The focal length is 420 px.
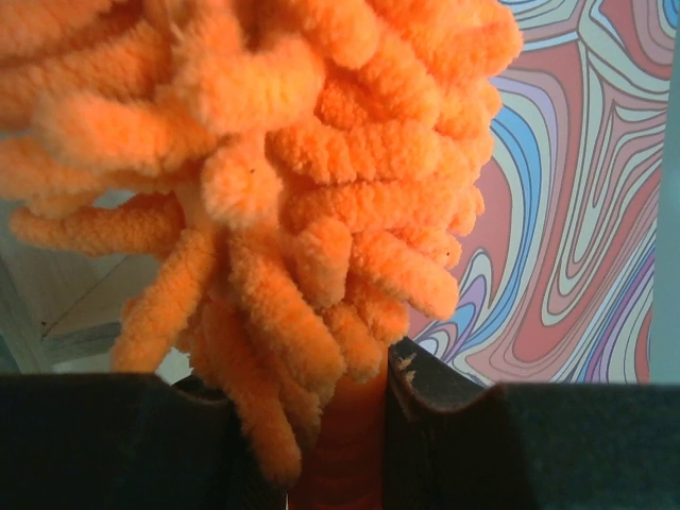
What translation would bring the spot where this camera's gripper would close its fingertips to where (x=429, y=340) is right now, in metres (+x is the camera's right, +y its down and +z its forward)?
(0.151, 0.116, 0.543)

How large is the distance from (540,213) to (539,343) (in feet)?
0.76

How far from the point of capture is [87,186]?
0.229 ft

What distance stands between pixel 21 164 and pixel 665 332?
95.5cm

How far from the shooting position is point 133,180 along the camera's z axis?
0.236ft

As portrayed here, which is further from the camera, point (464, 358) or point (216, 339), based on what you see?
point (464, 358)

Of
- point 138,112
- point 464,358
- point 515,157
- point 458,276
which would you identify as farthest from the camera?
point 464,358

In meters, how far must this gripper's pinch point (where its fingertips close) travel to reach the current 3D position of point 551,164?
0.59

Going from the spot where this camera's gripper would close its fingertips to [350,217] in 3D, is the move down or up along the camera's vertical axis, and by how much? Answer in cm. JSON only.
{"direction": "up", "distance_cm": 2.5}

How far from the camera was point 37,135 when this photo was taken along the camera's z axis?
62 mm

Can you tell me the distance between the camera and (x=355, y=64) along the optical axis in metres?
0.07

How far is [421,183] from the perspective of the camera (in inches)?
2.93

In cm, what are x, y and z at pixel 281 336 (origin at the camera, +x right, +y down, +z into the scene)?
(-1.0, 1.3, 7.1)

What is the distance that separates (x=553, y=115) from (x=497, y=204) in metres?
0.14

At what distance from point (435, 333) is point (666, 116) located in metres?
0.48

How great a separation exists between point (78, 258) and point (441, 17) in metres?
0.17

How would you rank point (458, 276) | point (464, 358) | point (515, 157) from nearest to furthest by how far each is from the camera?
point (515, 157), point (458, 276), point (464, 358)

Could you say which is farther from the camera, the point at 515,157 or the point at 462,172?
the point at 515,157

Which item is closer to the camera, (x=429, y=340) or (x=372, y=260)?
(x=372, y=260)

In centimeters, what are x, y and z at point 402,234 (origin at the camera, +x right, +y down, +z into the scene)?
(1.2, -0.5, 8.0)

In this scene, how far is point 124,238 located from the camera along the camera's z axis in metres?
0.08

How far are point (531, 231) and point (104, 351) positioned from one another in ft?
2.09

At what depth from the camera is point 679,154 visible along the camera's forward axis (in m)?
0.66

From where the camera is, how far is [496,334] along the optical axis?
0.71m

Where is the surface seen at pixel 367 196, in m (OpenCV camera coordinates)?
(0.005, -0.011, 0.072)

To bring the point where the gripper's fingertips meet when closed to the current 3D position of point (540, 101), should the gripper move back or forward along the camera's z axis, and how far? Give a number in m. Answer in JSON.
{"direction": "forward", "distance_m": 0.440}

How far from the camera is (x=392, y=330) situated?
8.0cm
